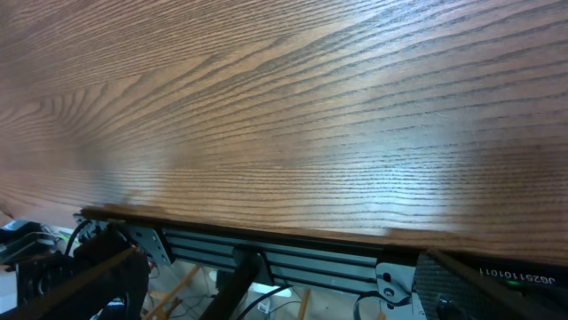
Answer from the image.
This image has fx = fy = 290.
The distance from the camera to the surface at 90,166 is 0.47 m.
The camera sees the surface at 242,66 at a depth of 0.26 m.
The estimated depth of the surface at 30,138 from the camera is 0.52 m.
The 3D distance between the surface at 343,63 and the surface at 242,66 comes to 0.09 m.
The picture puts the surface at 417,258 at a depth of 0.25 m.
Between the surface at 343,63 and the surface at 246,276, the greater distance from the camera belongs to the surface at 246,276.
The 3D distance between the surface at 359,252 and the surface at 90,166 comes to 0.44 m.
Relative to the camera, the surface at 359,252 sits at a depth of 0.28 m.
